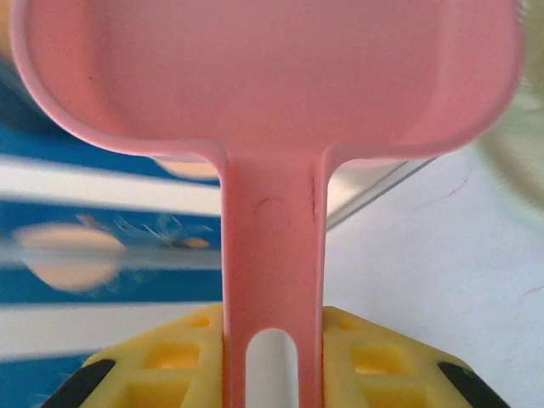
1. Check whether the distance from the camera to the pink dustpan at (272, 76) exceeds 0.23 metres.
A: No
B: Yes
A: No
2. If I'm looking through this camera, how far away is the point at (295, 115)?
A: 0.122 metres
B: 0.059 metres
A: 0.122 metres
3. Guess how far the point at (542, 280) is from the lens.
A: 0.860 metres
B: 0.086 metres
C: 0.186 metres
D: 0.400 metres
D: 0.400 metres
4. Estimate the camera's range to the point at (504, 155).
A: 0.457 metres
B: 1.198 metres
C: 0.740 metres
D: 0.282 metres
A: 0.457 metres
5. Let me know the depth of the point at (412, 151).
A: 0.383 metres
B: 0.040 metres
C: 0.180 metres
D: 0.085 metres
D: 0.085 metres
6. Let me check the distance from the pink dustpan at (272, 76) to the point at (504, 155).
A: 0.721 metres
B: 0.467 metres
B: 0.467 metres
